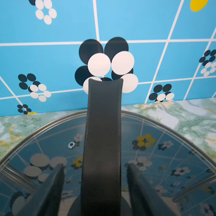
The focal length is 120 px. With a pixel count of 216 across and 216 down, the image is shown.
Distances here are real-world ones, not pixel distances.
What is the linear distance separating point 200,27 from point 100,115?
31.8 centimetres

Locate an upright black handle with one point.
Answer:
(103, 121)

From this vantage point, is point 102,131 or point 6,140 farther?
point 6,140

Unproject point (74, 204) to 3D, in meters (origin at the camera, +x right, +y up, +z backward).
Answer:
(-0.022, -0.058, -0.078)

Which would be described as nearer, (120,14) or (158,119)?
(120,14)

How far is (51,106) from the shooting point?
1.096 feet

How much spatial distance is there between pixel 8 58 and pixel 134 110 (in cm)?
34.2

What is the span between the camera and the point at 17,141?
269 millimetres

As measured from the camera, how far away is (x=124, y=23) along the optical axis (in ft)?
0.803

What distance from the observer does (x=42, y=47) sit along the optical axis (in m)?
0.238

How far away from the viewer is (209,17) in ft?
0.878

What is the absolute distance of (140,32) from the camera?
26.2 cm

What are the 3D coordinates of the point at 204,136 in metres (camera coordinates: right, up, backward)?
(0.219, -0.060, -0.315)

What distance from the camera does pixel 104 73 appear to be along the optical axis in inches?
12.04

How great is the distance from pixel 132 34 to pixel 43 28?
18.5 cm

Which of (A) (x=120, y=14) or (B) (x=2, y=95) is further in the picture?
(B) (x=2, y=95)

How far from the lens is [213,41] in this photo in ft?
0.993

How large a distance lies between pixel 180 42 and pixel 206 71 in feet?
0.408
